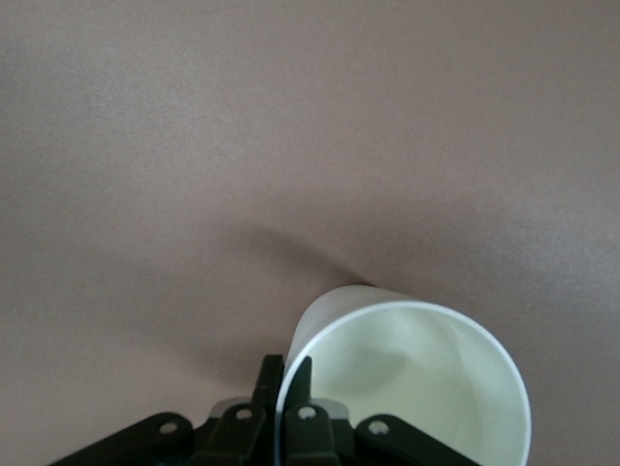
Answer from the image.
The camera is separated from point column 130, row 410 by 210 millimetres.
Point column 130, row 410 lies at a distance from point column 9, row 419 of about 59 millimetres.
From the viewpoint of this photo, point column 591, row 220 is 199 millimetres away.
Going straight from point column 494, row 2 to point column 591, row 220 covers 108 millimetres.
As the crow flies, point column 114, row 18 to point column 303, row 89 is 88 millimetres.
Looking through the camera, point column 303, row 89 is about 192 millimetres away.
